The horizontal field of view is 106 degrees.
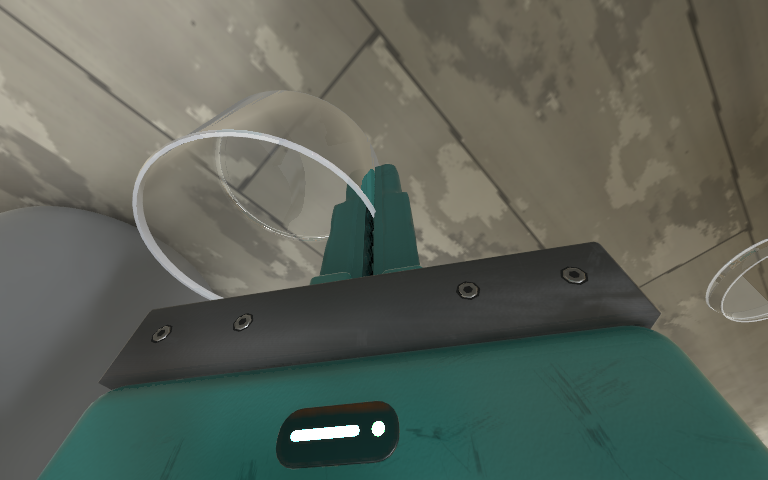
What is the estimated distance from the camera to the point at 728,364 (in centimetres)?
37.7

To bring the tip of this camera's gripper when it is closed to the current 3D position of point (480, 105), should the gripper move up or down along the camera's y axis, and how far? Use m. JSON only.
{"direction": "up", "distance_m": 0.066}

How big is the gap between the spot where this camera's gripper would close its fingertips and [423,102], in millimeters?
91

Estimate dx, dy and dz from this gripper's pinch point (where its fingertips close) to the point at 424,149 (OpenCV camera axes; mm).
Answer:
(35, -39, 69)

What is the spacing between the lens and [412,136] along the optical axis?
213mm

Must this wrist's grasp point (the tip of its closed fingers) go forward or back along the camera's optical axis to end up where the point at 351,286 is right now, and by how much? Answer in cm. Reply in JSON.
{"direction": "back", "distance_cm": 8.2}

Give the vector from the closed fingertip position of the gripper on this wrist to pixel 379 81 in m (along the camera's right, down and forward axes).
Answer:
(0.001, -0.077, 0.044)

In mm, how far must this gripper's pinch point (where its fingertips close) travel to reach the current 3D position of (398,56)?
98

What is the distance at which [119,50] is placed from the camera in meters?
0.180

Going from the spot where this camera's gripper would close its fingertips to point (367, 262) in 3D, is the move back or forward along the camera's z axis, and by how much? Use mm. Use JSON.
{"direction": "back", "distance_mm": 54}

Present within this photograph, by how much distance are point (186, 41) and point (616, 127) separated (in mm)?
300

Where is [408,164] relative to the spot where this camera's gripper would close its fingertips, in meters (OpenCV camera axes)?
(0.023, -0.029, 0.074)

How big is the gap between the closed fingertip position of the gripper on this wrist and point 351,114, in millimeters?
83

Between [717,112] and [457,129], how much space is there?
193 mm

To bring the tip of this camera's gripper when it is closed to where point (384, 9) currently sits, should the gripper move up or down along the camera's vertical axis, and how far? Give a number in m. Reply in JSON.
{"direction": "up", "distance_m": 0.110}

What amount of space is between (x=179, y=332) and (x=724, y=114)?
0.354 m

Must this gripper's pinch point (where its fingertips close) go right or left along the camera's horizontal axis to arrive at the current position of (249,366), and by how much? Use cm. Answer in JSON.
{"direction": "left", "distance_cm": 2.3}

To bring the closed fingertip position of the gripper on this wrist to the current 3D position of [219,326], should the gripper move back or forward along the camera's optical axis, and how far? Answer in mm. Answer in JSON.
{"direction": "back", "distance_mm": 84}

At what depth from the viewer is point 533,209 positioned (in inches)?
9.79

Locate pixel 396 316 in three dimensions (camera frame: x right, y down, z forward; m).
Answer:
(0.003, 0.015, 0.059)
